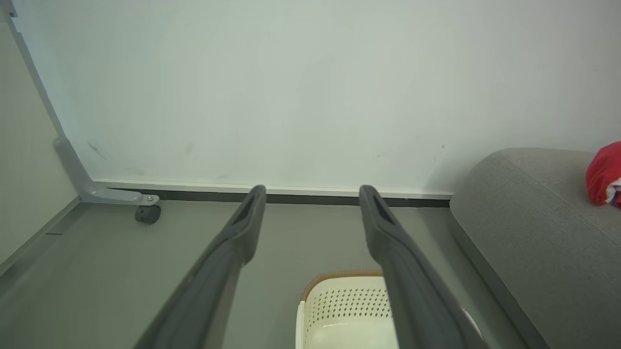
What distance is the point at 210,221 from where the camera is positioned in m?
0.706

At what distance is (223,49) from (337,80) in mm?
278

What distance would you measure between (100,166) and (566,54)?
1341 mm

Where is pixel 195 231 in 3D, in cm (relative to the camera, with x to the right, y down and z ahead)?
(-33.8, 13.1, 66.7)

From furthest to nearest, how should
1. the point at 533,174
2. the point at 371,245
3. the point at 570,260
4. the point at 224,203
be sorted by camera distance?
the point at 224,203 → the point at 533,174 → the point at 570,260 → the point at 371,245

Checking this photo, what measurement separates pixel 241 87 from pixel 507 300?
811 mm

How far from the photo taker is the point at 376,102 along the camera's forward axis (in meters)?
0.629

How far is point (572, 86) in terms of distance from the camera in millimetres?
643

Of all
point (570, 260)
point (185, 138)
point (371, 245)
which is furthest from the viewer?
point (185, 138)

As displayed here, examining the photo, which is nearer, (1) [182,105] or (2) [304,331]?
(2) [304,331]

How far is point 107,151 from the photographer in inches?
24.99

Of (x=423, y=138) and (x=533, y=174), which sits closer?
(x=533, y=174)

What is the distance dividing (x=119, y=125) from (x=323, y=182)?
595mm

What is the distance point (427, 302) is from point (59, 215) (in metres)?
0.823

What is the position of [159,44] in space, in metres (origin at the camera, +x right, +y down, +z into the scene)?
(-0.345, -0.316, 0.504)

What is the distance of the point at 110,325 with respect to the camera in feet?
1.478

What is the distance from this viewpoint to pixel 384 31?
1.743ft

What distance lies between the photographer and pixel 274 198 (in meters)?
0.786

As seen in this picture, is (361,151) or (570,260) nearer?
(570,260)

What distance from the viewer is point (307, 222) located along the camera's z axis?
0.757 meters

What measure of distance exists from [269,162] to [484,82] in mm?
636

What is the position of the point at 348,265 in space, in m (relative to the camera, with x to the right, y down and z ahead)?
(0.096, 0.220, 0.650)

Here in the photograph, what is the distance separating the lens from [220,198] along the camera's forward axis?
0.761 m
